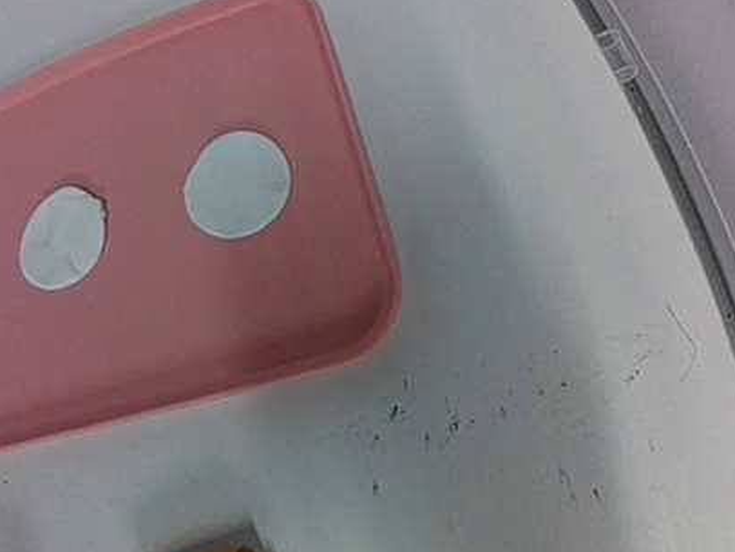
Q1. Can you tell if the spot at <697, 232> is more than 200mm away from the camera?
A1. yes

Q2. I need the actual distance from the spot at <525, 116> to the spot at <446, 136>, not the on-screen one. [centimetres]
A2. 4.4cm

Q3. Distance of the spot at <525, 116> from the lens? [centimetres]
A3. 30.7cm

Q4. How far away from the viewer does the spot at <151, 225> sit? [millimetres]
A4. 301mm

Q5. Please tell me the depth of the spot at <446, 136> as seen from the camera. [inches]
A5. 12.1in

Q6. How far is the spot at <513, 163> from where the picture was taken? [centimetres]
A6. 30.1cm

